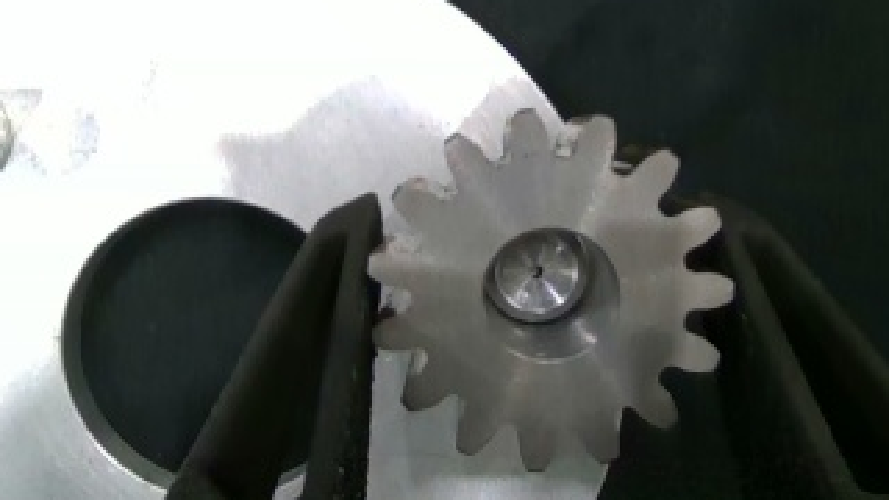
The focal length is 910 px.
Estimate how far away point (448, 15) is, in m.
0.14
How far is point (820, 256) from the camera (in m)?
0.15
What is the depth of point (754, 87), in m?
0.15
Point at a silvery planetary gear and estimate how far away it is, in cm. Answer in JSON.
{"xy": [545, 279], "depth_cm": 10.6}
